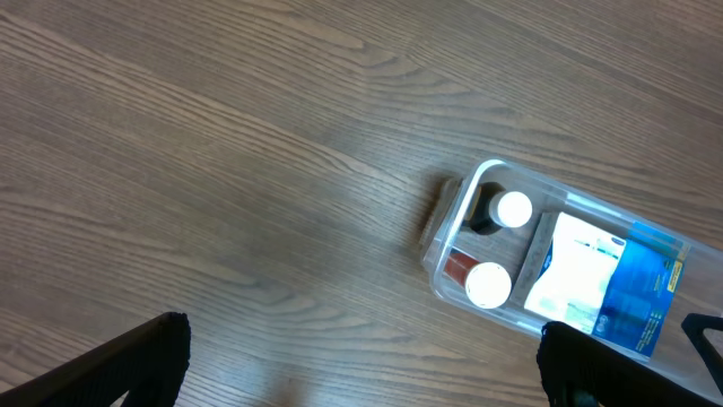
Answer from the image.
Q1. distance camera the surface at (205, 362)
A1. 392 mm.

Q2. How far does the surface at (485, 299) lie from the point of view of this shot?
A2. 272 mm.

Q3. Give me the depth of the surface at (566, 133).
A3. 423 mm.

Q4. I want to know how far the surface at (523, 339) is from the camera.
A4. 424 mm.

